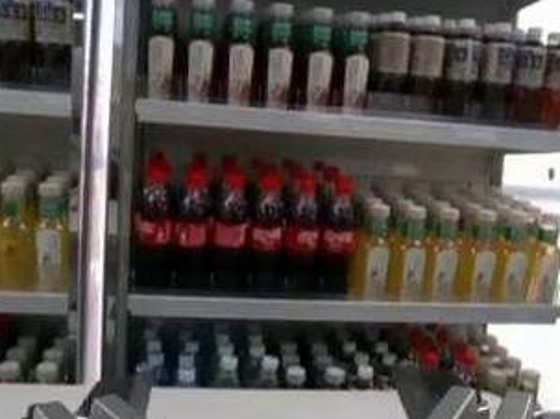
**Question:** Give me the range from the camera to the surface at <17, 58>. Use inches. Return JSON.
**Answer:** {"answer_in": 42.7}

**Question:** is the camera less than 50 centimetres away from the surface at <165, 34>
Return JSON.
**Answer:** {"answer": false}

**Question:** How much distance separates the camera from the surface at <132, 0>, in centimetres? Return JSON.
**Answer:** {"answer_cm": 101.5}

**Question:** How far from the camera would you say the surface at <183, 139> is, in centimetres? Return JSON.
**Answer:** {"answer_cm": 141.3}

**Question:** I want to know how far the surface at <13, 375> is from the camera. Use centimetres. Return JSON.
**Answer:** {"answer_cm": 110.6}

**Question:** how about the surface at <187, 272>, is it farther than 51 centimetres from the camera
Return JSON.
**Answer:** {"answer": true}

